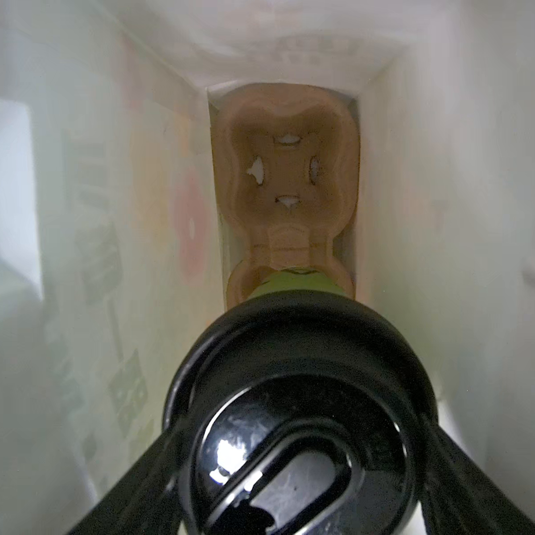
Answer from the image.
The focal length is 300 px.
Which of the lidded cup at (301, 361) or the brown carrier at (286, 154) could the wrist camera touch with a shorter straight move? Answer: the lidded cup
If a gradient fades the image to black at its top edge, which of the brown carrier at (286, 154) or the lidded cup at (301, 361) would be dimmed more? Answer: the brown carrier
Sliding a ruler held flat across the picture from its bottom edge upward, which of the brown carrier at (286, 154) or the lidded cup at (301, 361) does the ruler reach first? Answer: the lidded cup
